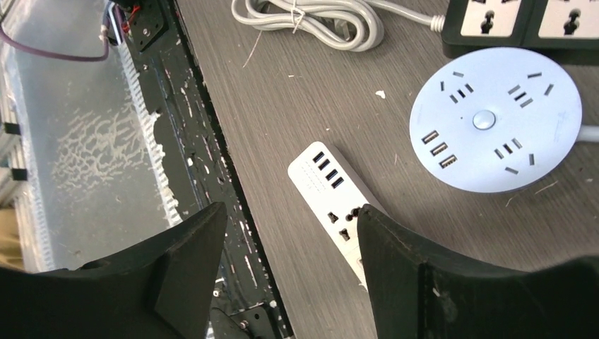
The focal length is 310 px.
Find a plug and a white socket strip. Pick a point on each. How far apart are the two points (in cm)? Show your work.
Plug: at (485, 22), depth ≈ 22.8 cm
White socket strip: at (331, 187), depth ≈ 28.2 cm
Difference in the image plane ≈ 16.8 cm
Depth difference = 28.2 - 22.8 = 5.4 cm
Straight-line distance = √(difference in the image plane² + depth difference²) = √(16.8² + 5.4²) = 17.6 cm
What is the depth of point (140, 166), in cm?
46.4
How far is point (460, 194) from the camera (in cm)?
25.7
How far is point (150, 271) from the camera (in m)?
0.07
